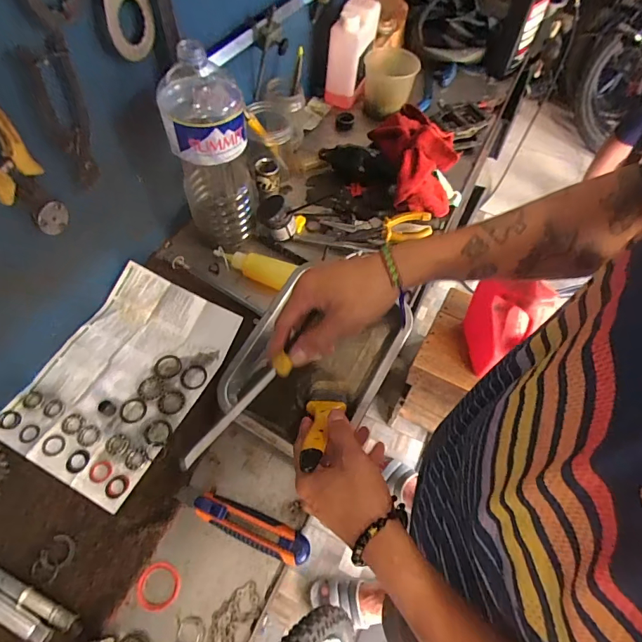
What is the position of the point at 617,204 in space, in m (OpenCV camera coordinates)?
(0.256, -0.100, 0.349)

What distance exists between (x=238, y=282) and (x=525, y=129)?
2188 millimetres

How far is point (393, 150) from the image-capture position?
0.743 metres

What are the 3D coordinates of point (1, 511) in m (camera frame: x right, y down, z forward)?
(-0.379, 0.225, 0.480)

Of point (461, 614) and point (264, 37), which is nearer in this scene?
point (461, 614)

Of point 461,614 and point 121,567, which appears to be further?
point 121,567

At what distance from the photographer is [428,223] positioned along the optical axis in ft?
2.334

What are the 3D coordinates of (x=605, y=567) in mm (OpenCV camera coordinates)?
(142, 123, 202)

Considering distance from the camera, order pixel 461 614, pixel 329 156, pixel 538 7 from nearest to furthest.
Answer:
pixel 461 614 → pixel 329 156 → pixel 538 7

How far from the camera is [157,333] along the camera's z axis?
23.58 inches

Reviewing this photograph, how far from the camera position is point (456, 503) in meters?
0.373

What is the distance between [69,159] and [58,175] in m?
0.026

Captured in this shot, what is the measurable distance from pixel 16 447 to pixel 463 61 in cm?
123.0

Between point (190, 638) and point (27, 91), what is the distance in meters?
0.581

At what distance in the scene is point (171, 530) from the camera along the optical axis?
473 millimetres

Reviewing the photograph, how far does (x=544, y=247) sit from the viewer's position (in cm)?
36.7

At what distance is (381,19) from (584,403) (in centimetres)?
94.3

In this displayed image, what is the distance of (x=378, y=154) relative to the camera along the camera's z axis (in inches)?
29.80

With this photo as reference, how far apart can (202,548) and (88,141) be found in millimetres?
493

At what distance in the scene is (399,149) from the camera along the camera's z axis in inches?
29.08

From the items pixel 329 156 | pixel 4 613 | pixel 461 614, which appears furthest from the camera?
pixel 329 156

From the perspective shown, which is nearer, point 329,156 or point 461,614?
point 461,614

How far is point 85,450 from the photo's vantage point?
51.7 cm
